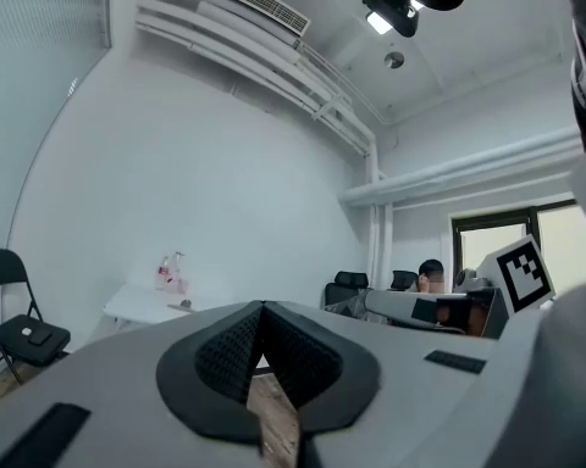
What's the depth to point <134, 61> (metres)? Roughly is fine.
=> About 0.85 m.
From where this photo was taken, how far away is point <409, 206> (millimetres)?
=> About 2214 mm.
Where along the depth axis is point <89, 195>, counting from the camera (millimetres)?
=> About 785 mm.
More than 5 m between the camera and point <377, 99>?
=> No.
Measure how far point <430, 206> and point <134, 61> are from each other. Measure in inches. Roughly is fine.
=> About 139 in.
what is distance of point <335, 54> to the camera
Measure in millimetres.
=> About 1452 mm.
